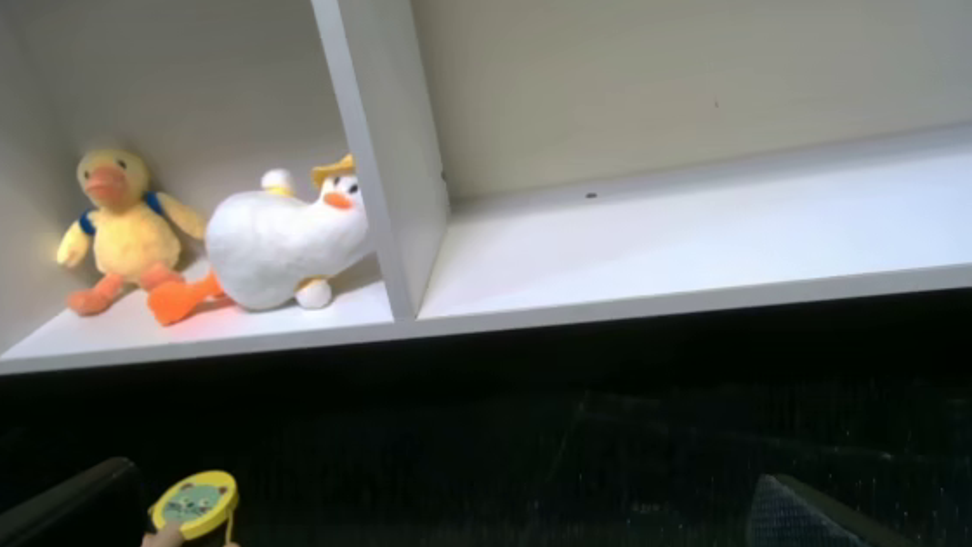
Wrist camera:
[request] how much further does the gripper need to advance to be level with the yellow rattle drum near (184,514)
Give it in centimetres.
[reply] Looks like 12.3 centimetres.
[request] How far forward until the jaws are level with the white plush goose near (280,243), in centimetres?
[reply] Close to 22.8 centimetres.
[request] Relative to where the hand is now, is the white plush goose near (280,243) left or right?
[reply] Left!
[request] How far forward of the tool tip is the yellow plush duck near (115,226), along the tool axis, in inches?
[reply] Looks like 11.8 inches.
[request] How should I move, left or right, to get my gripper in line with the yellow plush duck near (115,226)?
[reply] Left, no doubt.
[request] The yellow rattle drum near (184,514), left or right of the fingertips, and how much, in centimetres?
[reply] Close to 14.2 centimetres to the left.
